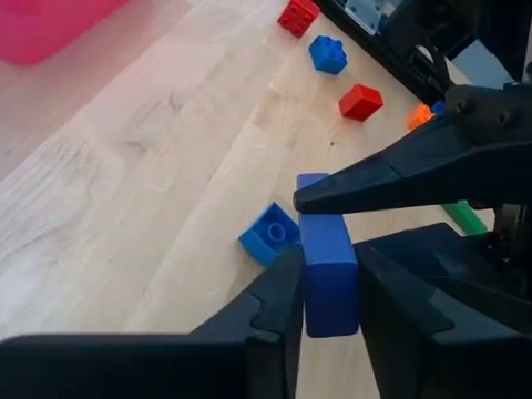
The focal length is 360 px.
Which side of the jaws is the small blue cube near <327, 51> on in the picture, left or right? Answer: Right
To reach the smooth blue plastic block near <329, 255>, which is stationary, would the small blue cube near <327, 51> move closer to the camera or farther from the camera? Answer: Closer
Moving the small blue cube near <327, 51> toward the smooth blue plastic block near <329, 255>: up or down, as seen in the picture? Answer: Down
